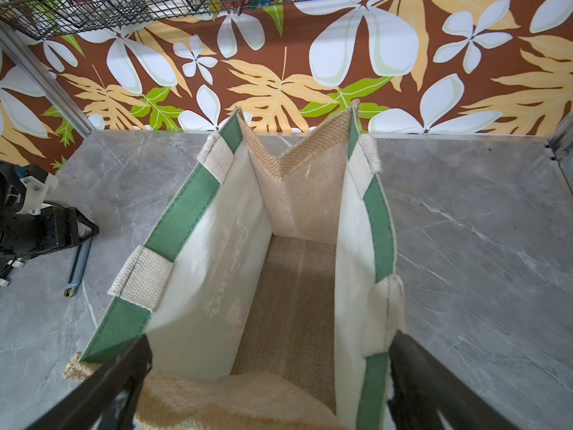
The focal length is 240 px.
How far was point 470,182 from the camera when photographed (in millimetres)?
454

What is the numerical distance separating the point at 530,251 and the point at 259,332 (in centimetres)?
40.4

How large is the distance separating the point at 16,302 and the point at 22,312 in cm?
3.0

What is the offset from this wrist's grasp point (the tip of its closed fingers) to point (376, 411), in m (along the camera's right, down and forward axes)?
(0.051, 0.037, 0.025)

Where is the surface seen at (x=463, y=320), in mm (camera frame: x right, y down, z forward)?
(231, 129, 341)

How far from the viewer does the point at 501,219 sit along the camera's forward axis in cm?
41.1

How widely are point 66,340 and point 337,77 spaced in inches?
26.18

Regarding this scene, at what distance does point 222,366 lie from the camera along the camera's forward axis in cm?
29.3

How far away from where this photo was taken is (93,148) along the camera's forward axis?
0.66 m

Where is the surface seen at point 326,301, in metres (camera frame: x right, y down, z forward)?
(0.056, 0.117, 0.360)

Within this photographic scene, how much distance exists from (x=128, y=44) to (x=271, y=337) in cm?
64.0

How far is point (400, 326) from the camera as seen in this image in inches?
5.06

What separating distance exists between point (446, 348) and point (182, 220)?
0.35m

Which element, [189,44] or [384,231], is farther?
[189,44]

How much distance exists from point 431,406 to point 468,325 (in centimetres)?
34.1

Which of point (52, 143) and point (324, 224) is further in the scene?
point (52, 143)

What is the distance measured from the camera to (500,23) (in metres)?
0.39

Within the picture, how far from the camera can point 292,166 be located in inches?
10.00

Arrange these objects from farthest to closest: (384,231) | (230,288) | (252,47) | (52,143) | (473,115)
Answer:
(52,143)
(473,115)
(252,47)
(230,288)
(384,231)

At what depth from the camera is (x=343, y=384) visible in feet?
0.60

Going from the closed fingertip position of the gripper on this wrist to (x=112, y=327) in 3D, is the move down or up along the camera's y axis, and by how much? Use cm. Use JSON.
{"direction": "down", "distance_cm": 2.1}

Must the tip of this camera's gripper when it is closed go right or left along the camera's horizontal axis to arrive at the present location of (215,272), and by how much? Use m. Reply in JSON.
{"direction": "left", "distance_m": 0.068}

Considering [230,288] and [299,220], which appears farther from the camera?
[299,220]

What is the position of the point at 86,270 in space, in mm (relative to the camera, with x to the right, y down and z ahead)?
(-399, 103, 442)

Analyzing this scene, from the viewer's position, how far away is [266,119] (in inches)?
23.62

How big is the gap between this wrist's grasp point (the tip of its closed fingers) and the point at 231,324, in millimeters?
238

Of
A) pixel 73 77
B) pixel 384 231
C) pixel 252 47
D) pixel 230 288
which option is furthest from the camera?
pixel 73 77
